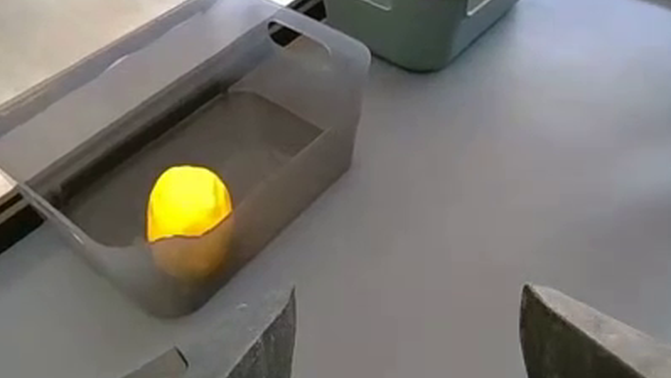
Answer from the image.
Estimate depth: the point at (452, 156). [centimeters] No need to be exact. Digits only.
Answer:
39
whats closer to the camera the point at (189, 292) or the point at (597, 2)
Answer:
point at (189, 292)
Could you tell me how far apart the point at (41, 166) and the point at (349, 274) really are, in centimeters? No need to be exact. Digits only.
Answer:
20
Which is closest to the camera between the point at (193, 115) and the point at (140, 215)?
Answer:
point at (140, 215)
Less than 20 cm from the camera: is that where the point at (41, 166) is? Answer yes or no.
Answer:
no
